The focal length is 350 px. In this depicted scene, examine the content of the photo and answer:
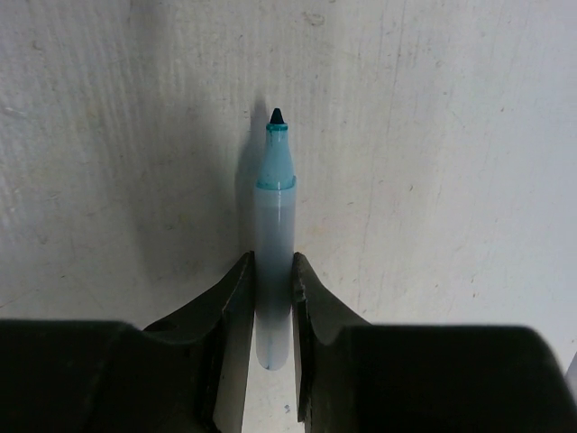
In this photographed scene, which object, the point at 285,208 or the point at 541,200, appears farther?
the point at 541,200

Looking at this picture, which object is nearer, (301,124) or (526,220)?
(301,124)

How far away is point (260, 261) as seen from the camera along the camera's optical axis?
0.453 feet

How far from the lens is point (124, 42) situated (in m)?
0.101

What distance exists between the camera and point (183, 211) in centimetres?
12.9

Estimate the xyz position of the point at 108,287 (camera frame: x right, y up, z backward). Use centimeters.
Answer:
(-6.6, -2.4, -12.8)

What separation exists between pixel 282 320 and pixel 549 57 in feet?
0.627

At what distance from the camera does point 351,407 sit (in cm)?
3.1

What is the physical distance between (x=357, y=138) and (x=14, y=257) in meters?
0.131

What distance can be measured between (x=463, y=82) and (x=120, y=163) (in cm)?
15.2

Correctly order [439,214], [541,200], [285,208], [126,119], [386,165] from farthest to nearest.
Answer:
[541,200] → [439,214] → [386,165] → [285,208] → [126,119]

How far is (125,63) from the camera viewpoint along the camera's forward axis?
0.338ft

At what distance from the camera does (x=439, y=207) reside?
0.191m

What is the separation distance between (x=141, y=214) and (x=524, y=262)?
26.6cm

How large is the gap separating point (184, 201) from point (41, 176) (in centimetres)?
4.3

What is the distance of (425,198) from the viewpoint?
0.602 feet

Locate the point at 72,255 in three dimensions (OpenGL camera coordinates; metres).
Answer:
(-0.073, -0.011, -0.118)

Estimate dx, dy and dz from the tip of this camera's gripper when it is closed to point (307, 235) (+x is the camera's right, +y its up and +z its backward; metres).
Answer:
(0.015, 0.010, -0.009)

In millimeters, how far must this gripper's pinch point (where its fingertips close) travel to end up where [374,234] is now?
58

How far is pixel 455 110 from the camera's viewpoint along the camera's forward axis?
168 millimetres

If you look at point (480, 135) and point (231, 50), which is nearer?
point (231, 50)

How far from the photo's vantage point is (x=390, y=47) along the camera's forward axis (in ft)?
0.457

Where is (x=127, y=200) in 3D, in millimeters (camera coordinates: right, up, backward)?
(-54, 7, -119)

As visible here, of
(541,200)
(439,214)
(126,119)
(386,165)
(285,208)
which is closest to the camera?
(126,119)

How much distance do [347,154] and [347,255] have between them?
52mm

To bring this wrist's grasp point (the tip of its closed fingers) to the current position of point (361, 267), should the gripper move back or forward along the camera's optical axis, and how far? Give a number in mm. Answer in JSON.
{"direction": "forward", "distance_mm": 34}

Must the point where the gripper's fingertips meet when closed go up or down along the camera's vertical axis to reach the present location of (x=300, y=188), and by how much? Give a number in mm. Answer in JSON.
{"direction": "up", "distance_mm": 30}
